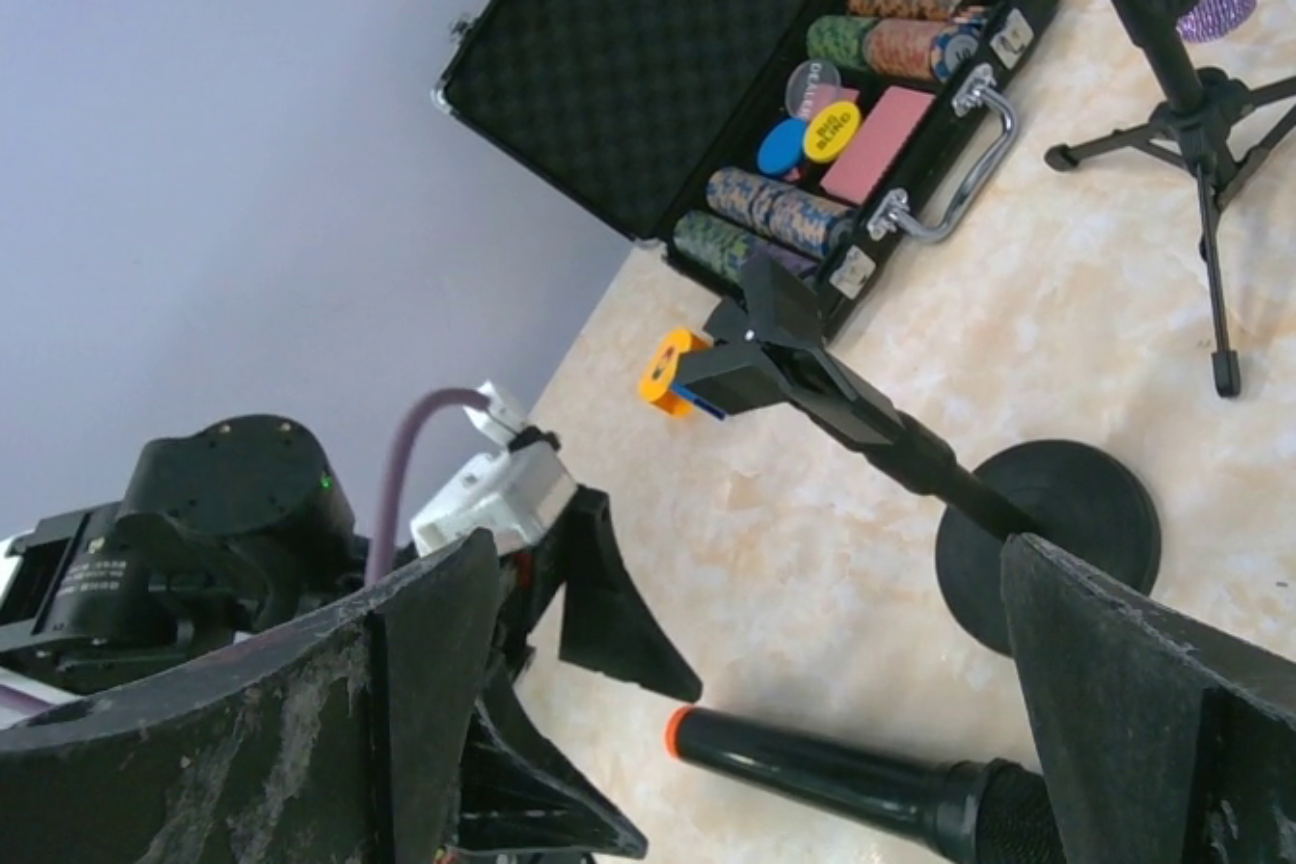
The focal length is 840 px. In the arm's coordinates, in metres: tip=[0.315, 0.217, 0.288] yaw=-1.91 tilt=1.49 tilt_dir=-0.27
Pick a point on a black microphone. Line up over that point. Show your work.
Black microphone: pixel (967, 807)
Going straight down, the gripper lands at: (1196, 791)
Gap right in the picture ≈ -0.079 m
Gap up in the picture ≈ -0.001 m
Picture right, in the arm's axes = (cos(yaw), sin(yaw)) = (cos(-1.91), sin(-1.91)) = (-0.333, -0.943)
Picture up, in the arm's axes = (-sin(yaw), cos(yaw)) = (0.943, -0.333)
Move = gap right × picture right + gap up × picture up = -0.079 × (-0.333, -0.943) + (-0.001) × (0.943, -0.333) = (0.025, 0.075) m
Goal = tip + move = (0.315, 0.217) + (0.025, 0.075) = (0.340, 0.292) m
Length of the move = √(0.025² + 0.075²) = 0.079 m
Lined up before moving (within 0.02 m)? 0.079 ≥ 0.02, so no
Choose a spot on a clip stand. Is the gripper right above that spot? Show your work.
Clip stand: pixel (1052, 488)
Going straight down, the gripper lands at: (1196, 791)
Gap right in the picture ≈ -0.023 m
Gap up in the picture ≈ 0.138 m
Picture right, in the arm's axes = (cos(yaw), sin(yaw)) = (cos(-1.91), sin(-1.91)) = (-0.333, -0.943)
Picture up, in the arm's axes = (-sin(yaw), cos(yaw)) = (0.943, -0.333)
Move = gap right × picture right + gap up × picture up = -0.023 × (-0.333, -0.943) + 0.138 × (0.943, -0.333) = (0.138, -0.024) m
Goal = tip + move = (0.315, 0.217) + (0.138, -0.024) = (0.453, 0.193) m
Length of the move = √(0.138² + (-0.024)²) = 0.140 m
Lined up (within 0.02 m)? 0.140 ≥ 0.02, so no
